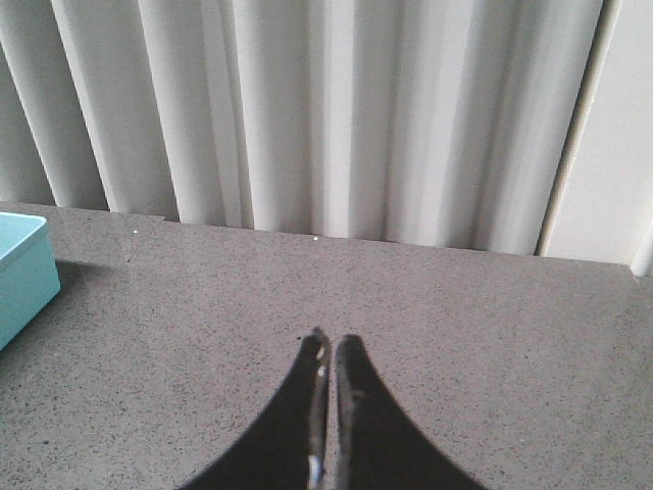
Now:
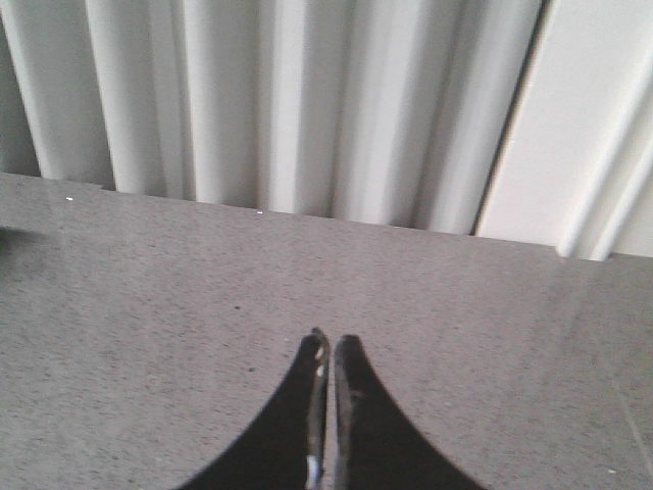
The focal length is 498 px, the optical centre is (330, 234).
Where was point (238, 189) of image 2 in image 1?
[293, 215]
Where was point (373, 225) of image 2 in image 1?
[431, 247]
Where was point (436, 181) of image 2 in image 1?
[495, 200]
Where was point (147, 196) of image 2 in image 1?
[207, 226]
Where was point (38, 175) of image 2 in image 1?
[106, 209]
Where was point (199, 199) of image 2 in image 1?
[256, 227]
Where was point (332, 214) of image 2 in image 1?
[387, 238]
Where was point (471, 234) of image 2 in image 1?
[536, 254]
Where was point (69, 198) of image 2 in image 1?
[135, 231]
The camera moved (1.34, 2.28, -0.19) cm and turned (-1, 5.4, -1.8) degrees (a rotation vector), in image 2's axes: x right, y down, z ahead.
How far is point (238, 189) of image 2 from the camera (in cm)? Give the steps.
Same point in image 1: (293, 215)
Lens distortion: small
With the camera's turn undone = (293, 215) rotated by (1, -5.4, 1.8) degrees = (246, 204)
Parallax in y = 204 - 189 = 15 px
Pixels from centre = 204 - 234 = -30 px
Depth = (focal length · move down - pixels from centre · move ahead) / parallax = (498 · 2.28 - (-30) · (-0.19)) / 15 = (1135.44 - 5.7) / 15 = 1129.74 / 15 = 75.3 cm
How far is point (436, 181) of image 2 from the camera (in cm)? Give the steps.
Same point in image 1: (495, 200)
Lens distortion: small
With the camera's turn undone = (495, 200) rotated by (1, -5.4, 1.8) degrees = (446, 197)
Parallax in y = 197 - 181 = 16 px
Pixels from centre = 197 - 234 = -37 px
Depth = (focal length · move down - pixels from centre · move ahead) / parallax = (498 · 2.28 - (-37) · (-0.19)) / 16 = (1135.44 - 7.03) / 16 = 1128.41 / 16 = 70.5 cm
